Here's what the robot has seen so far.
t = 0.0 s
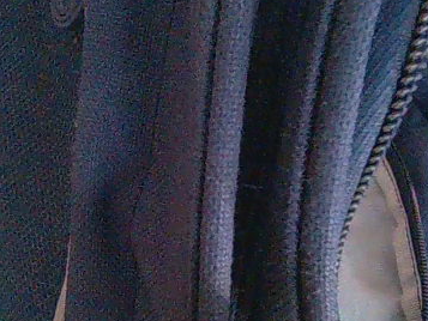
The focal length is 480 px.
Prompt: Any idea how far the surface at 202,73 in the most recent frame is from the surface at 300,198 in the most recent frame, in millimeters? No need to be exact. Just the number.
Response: 24

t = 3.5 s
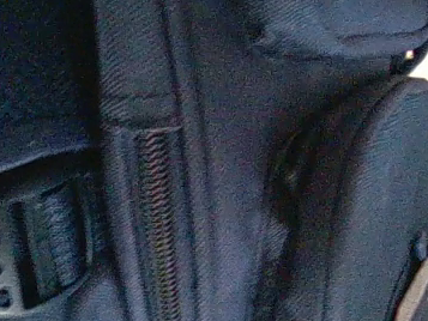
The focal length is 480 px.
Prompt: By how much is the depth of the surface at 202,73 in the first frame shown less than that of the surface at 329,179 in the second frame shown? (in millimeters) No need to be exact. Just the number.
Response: 54

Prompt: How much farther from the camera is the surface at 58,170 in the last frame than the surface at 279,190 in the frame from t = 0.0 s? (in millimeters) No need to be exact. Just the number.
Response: 28

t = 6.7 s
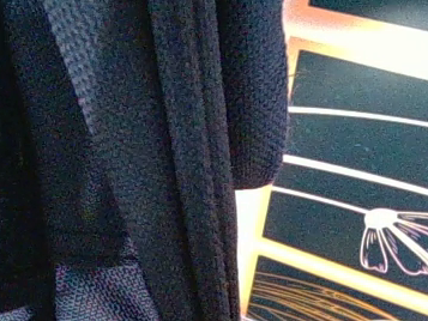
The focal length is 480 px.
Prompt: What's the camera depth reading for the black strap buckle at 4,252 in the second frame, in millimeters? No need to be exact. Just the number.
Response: 97

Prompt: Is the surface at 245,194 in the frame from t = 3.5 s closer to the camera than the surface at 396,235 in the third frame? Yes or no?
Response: yes

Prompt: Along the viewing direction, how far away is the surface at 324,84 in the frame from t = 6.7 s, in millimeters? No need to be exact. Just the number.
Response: 481

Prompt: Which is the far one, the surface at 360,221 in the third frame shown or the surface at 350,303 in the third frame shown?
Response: surface at 350,303 in the third frame shown

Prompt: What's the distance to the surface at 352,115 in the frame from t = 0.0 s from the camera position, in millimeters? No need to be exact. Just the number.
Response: 72

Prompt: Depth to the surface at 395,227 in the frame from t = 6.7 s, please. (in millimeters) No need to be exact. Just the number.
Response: 570

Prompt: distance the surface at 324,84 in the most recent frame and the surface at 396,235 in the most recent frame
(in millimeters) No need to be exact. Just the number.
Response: 223

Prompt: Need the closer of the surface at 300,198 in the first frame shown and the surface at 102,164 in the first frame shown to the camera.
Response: surface at 300,198 in the first frame shown

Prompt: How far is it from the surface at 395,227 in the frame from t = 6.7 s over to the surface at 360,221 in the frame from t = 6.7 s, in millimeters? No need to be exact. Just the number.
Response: 40

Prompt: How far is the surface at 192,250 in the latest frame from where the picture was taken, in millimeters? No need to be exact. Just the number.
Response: 73

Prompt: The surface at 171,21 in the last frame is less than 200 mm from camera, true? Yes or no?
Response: yes

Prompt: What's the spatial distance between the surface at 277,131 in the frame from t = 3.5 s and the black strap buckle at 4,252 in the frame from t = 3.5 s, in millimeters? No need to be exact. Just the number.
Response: 75

